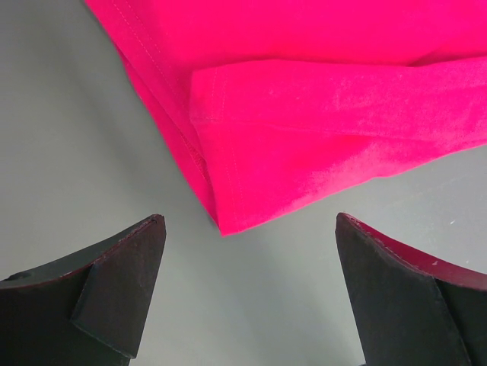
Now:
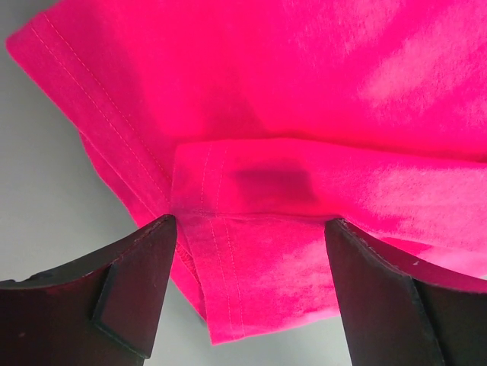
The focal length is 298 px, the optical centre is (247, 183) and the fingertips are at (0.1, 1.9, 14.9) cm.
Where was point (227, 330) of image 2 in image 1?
[233, 222]
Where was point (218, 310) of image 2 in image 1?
[225, 204]
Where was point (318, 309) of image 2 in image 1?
[301, 196]
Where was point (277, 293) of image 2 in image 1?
[270, 186]
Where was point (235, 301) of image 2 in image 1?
[238, 195]
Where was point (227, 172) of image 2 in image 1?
[228, 90]
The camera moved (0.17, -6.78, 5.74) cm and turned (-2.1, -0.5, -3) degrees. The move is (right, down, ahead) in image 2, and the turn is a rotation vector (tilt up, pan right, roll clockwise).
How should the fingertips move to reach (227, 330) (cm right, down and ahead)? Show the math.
Same point in image 1: (233, 222)
Lens distortion: small
Corrected for the turn = (233, 222) rotated by (2.1, 0.5, 3) degrees = (234, 210)
Parallax in y = 210 - 330 = -120 px
Pixels from centre = 210 - 183 = 27 px
Depth = (focal length × move down - pixels from centre × move ahead) / parallax = (298 × (-6.78) - 27 × 5.74) / (-120) = (-2020.44 - 154.98) / (-120) = -2175.42 / (-120) = 18.1 cm
Right of the camera = (x - centre x) × depth / focal length = (227 - 247) × 18.1 / 298 = -1.2 cm
Down from the camera = (y - centre y) × depth / focal length = (330 - 183) × 18.1 / 298 = 8.9 cm
From the fingertips = (right, down, depth) - fingertips = (-1.2, 8.9, 18.1) - (0.1, 1.9, 14.9) = (-1.3, 7.0, 3.2) cm
Between the fingers? no
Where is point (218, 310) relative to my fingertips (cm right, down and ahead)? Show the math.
Same point in image 1: (225, 204)
Lens distortion: small
Corrected for the turn = (225, 204) rotated by (2.1, 0.5, 3) degrees = (227, 192)
Parallax in y = 192 - 310 = -118 px
Pixels from centre = 192 - 183 = 9 px
Depth = (focal length × move down - pixels from centre × move ahead) / parallax = (298 × (-6.78) - 9 × 5.74) / (-118) = (-2020.44 - 51.66) / (-118) = -2072.1 / (-118) = 17.6 cm
Right of the camera = (x - centre x) × depth / focal length = (218 - 247) × 17.6 / 298 = -1.7 cm
Down from the camera = (y - centre y) × depth / focal length = (310 - 183) × 17.6 / 298 = 7.5 cm
From the fingertips = (right, down, depth) - fingertips = (-1.7, 7.5, 17.6) - (0.1, 1.9, 14.9) = (-1.8, 5.6, 2.7) cm
Between the fingers? no
